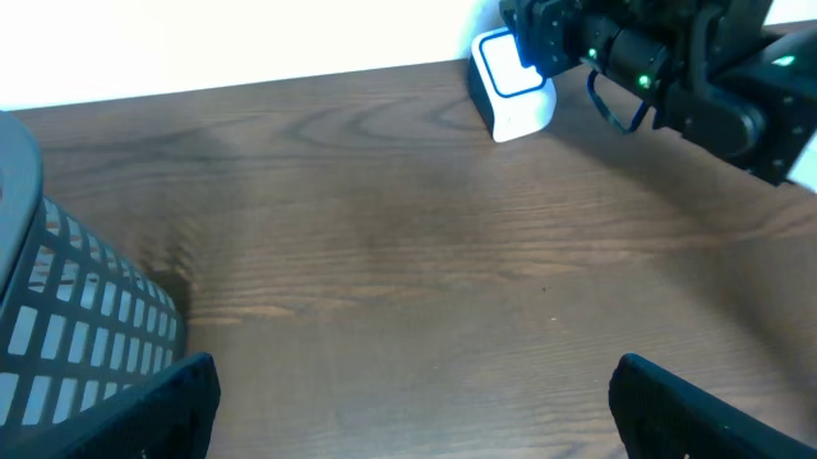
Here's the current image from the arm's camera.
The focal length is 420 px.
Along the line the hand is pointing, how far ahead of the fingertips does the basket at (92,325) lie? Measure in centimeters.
15.8 centimeters
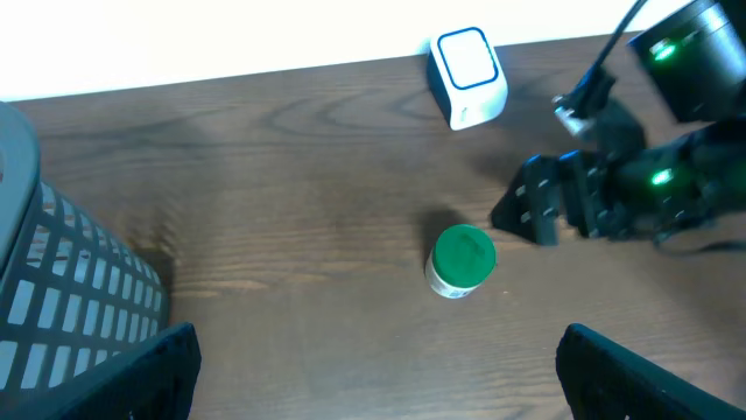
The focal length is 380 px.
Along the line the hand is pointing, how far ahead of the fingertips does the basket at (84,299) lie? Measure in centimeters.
15.8 centimeters
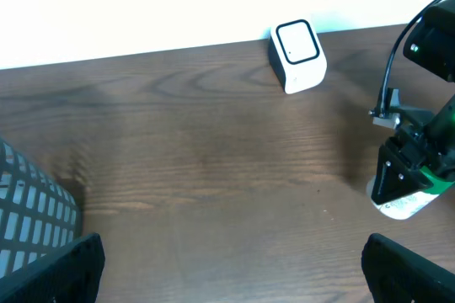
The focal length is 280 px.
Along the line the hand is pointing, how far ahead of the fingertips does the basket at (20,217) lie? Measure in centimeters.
15.7 centimeters
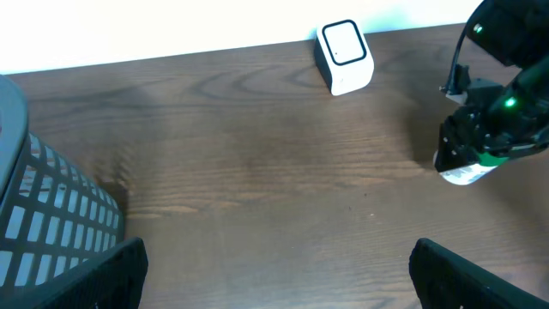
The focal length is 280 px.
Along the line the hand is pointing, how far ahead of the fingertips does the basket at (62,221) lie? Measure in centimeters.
15.7 centimeters
